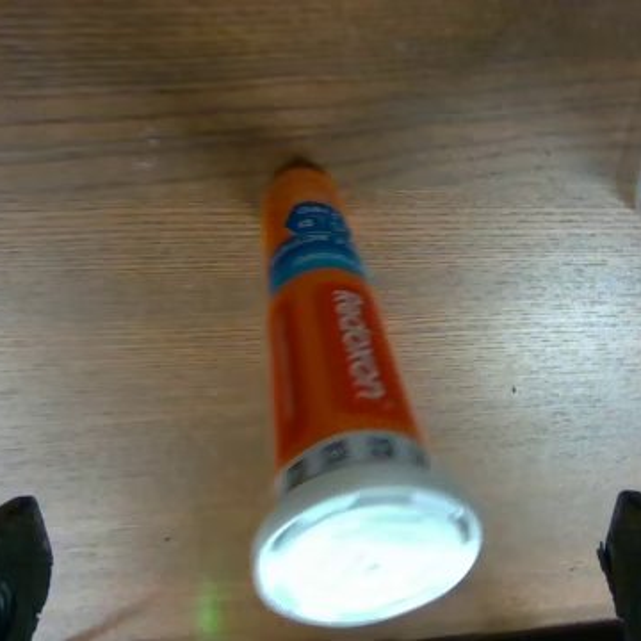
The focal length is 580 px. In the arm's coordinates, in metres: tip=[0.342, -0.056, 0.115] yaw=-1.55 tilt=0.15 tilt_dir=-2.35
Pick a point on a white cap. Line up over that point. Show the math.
White cap: at (369, 536)
Spot straight below the gripper: (326, 526)
Offset right in the image ≈ 0.005 m
Offset up in the image ≈ 0.011 m
Image right, in the arm's axes = (cos(yaw), sin(yaw)) = (cos(-1.55), sin(-1.55)) = (0.021, -1.000)
Image up, in the arm's axes = (-sin(yaw), cos(yaw)) = (1.000, 0.021)
Move = offset right × image right + offset up × image up = 0.005 × (0.021, -1.000) + 0.011 × (1.000, 0.021) = (0.011, -0.005) m
New position = tip + move = (0.342, -0.056) + (0.011, -0.005) = (0.353, -0.061) m
Length of the move = √(0.011² + (-0.005)²) = 0.012 m
Lined up before the move (within 0.02 m)? 0.012 < 0.02, so yes
